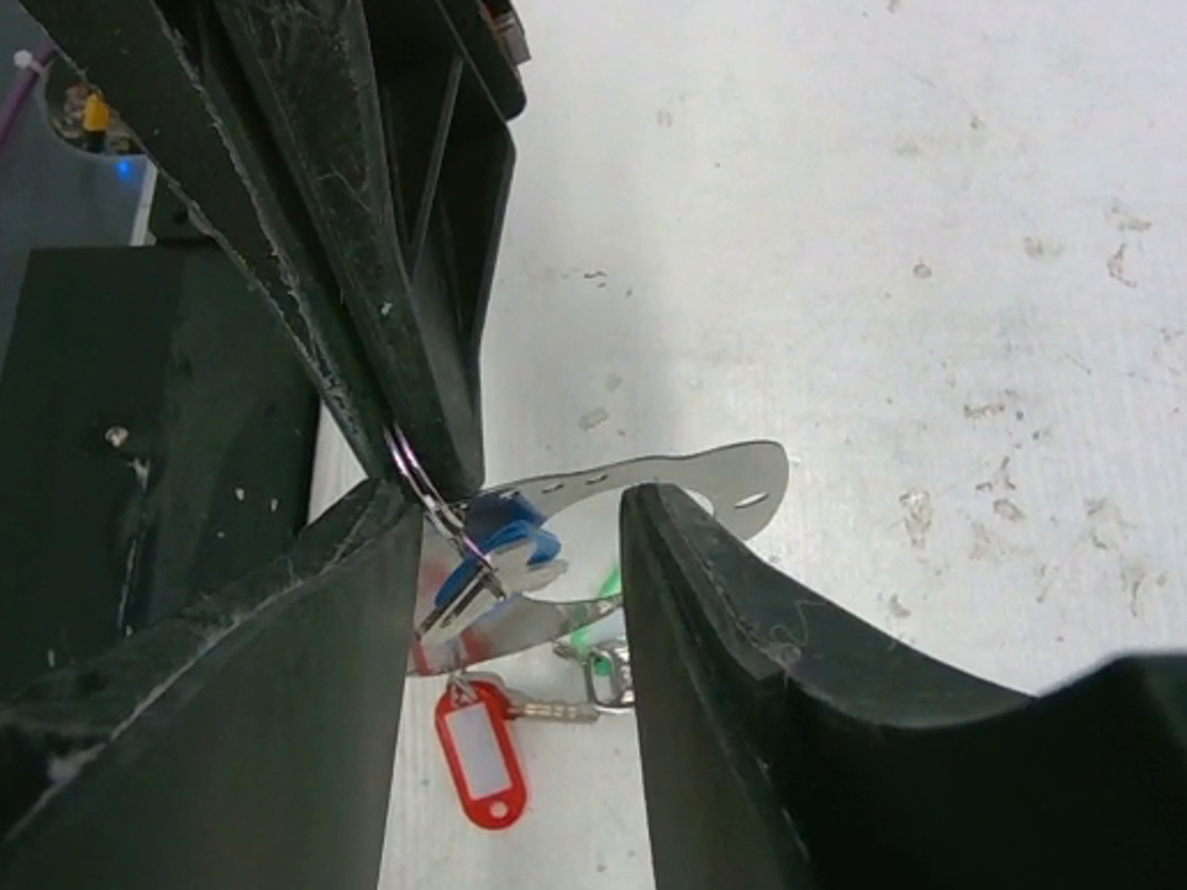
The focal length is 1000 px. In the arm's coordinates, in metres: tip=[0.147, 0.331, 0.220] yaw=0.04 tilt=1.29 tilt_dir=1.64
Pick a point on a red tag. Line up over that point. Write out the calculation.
Red tag: at (481, 753)
Where the gripper would land: (534, 557)
Gap right in the picture ≈ -0.035 m
Gap up in the picture ≈ -0.021 m
Picture right, in the arm's axes = (cos(yaw), sin(yaw)) = (cos(0.04), sin(0.04)) = (0.999, 0.040)
Picture up, in the arm's axes = (-sin(yaw), cos(yaw)) = (-0.040, 0.999)
Move = gap right * picture right + gap up * picture up = -0.035 * (0.999, 0.040) + (-0.021) * (-0.040, 0.999) = (-0.034, -0.022) m
Target = tip + move = (0.147, 0.331) + (-0.034, -0.022) = (0.113, 0.309) m
Distance to move = sqrt((-0.034)^2 + (-0.022)^2) = 0.040 m
Lined up to begin with (within 0.02 m)? 0.040 >= 0.02, so no
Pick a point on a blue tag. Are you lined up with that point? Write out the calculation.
Blue tag: at (500, 534)
Where the gripper would land: (534, 557)
Gap right in the picture ≈ -0.005 m
Gap up in the picture ≈ 0.002 m
Picture right, in the arm's axes = (cos(yaw), sin(yaw)) = (cos(0.04), sin(0.04)) = (0.999, 0.040)
Picture up, in the arm's axes = (-sin(yaw), cos(yaw)) = (-0.040, 0.999)
Move = gap right * picture right + gap up * picture up = -0.005 * (0.999, 0.040) + 0.002 * (-0.040, 0.999) = (-0.005, 0.002) m
Target = tip + move = (0.147, 0.331) + (-0.005, 0.002) = (0.142, 0.333) m
Distance to move = sqrt((-0.005)^2 + 0.002^2) = 0.005 m
Lined up (within 0.02 m)? 0.005 < 0.02, so yes
